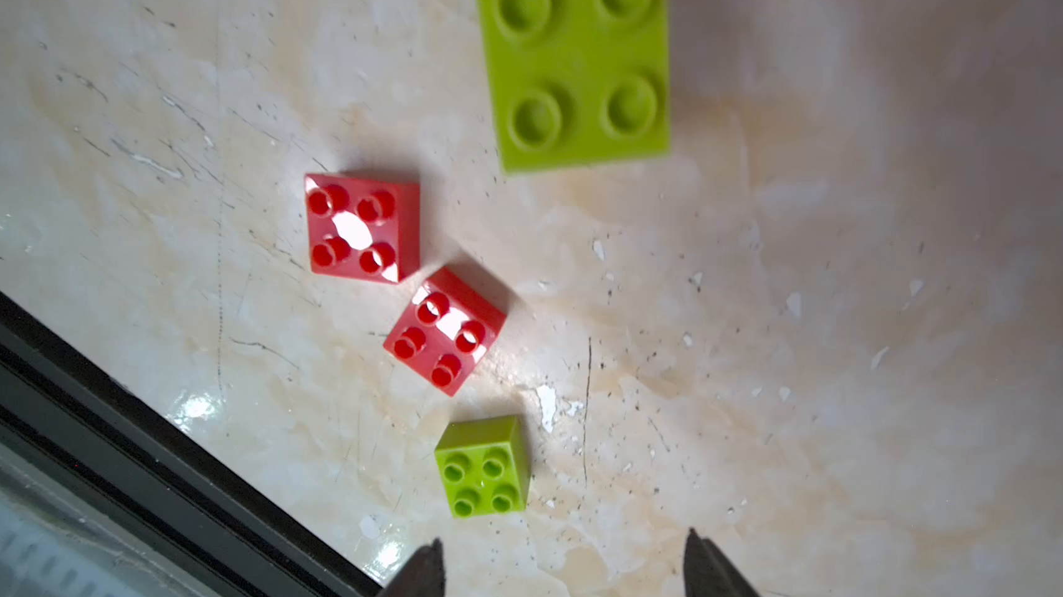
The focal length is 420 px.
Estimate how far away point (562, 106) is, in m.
0.09
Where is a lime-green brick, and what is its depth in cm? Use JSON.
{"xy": [574, 25], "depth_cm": 8.5}
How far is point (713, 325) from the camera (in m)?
0.16
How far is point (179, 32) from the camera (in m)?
0.14
